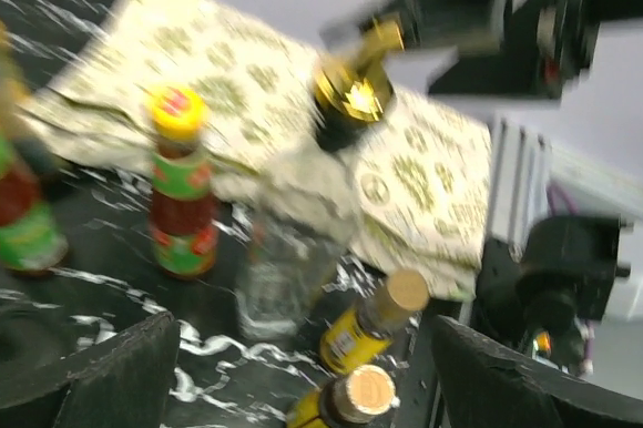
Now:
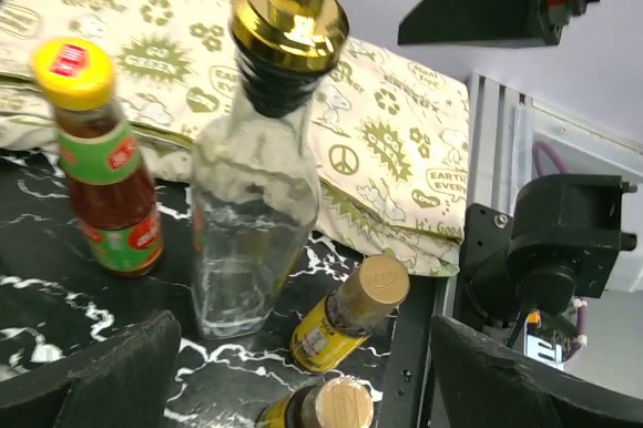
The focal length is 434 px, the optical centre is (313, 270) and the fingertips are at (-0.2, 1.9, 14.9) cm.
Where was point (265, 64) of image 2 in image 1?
[332, 117]
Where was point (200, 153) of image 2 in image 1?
[268, 180]
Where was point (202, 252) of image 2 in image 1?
[254, 261]
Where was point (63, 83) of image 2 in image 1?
[170, 119]
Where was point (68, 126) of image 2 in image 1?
[165, 152]
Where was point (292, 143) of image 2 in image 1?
[342, 176]
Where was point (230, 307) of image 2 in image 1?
[269, 311]
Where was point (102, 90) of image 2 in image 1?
[196, 126]
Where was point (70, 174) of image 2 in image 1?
[157, 189]
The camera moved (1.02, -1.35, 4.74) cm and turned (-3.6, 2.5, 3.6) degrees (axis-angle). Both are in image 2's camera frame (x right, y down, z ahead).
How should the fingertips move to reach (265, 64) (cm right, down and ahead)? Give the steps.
Match in image 1: (332, 117)
Lens distortion: small
Corrected for the turn = (332, 117) rotated by (3.6, -2.5, -3.6) degrees = (303, 85)
Parallax in x = 303 - 265 = 38 px
Pixels from centre = 303 - 313 = -10 px
Depth = (focal length · move right - pixels from centre · move ahead) / parallax = (434 · 1.02 - (-10) · 4.74) / 38 = (442.68 - (-47.4)) / 38 = 490.08 / 38 = 12.9 cm
Right of the camera = (x - centre x) · depth / focal length = (265 - 313) · 12.9 / 434 = -1.4 cm
Down from the camera = (y - centre y) · depth / focal length = (64 - 270) · 12.9 / 434 = -6.1 cm
Offset = (right, down, depth) - fingertips = (-1.4, -6.1, 12.9) - (-0.2, 1.9, 14.9) = (-1.2, -8.0, -2.0) cm
Would the fingertips close on that exact spot? no
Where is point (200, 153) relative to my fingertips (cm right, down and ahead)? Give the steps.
Match in image 1: (268, 180)
Lens distortion: small
Corrected for the turn = (268, 180) rotated by (3.6, -2.5, -3.6) degrees = (241, 154)
Parallax in x = 241 - 200 = 41 px
Pixels from centre = 241 - 313 = -72 px
Depth = (focal length · move right - pixels from centre · move ahead) / parallax = (434 · 1.02 - (-72) · 4.74) / 41 = (442.68 - (-341.28)) / 41 = 783.96 / 41 = 19.1 cm
Right of the camera = (x - centre x) · depth / focal length = (200 - 313) · 19.1 / 434 = -5.0 cm
Down from the camera = (y - centre y) · depth / focal length = (153 - 270) · 19.1 / 434 = -5.1 cm
Offset = (right, down, depth) - fingertips = (-5.0, -5.1, 19.1) - (-0.2, 1.9, 14.9) = (-4.8, -7.0, 4.2) cm
Would the fingertips close on that exact spot? no
